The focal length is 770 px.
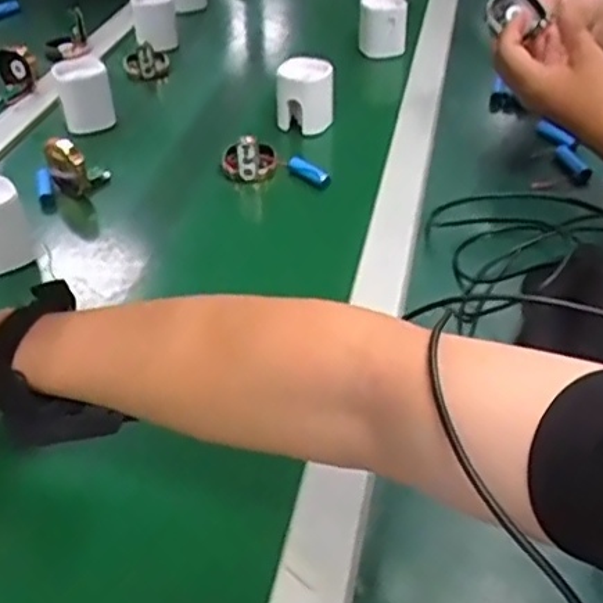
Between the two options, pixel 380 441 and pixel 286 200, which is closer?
pixel 380 441

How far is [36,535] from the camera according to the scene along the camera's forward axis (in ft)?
1.537

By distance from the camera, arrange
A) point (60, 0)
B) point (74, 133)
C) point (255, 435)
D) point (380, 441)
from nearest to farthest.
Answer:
point (380, 441)
point (255, 435)
point (74, 133)
point (60, 0)

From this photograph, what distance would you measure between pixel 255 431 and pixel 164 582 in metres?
0.152

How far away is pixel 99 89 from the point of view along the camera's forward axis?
2.856ft

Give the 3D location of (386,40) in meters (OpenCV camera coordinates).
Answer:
(0.113, -0.349, 1.032)

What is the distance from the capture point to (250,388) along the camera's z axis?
36.0 centimetres

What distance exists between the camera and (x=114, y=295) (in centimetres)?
66.3

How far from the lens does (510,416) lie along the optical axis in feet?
0.944

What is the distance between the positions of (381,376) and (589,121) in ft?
1.750

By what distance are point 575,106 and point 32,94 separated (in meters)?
0.635

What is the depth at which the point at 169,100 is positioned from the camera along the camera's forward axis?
3.384 feet

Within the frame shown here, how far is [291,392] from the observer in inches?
13.77

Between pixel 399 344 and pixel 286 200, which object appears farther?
pixel 286 200

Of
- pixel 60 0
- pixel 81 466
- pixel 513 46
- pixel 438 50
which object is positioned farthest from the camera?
pixel 60 0

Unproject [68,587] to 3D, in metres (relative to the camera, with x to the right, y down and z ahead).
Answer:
(-0.138, 0.169, 0.457)

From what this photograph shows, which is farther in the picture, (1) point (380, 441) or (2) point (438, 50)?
(2) point (438, 50)

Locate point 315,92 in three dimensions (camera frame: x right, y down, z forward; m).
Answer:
(0.015, -0.228, 0.842)

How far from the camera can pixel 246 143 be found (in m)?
0.765

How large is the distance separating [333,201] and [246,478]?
361 mm

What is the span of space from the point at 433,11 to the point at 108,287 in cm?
81.3

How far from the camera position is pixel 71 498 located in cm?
47.8

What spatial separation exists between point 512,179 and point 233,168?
28.7cm
